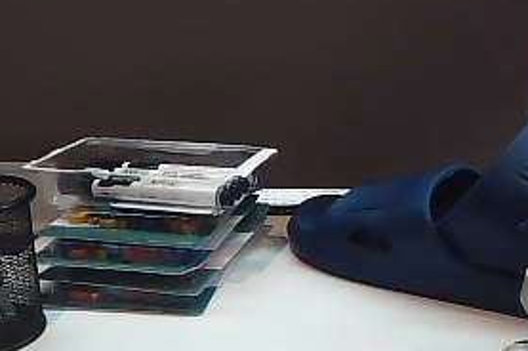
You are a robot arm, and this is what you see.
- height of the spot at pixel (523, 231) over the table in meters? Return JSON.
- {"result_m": 0.061}
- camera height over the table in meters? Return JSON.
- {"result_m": 0.259}
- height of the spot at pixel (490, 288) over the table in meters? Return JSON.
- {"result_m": 0.018}
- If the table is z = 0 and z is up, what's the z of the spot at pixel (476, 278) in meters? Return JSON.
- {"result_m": 0.023}
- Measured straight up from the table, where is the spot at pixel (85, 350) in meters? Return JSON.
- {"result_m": 0.000}
